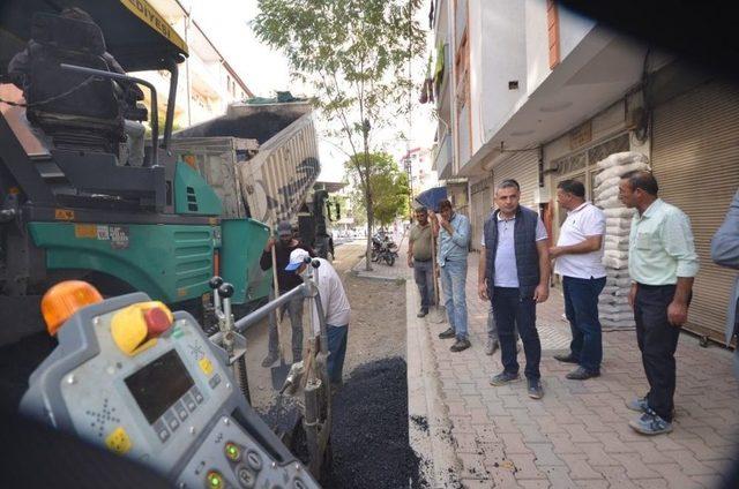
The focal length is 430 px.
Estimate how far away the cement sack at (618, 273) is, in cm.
492.2
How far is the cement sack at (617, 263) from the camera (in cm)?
488.3
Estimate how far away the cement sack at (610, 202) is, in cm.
493.9
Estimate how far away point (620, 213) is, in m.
4.797
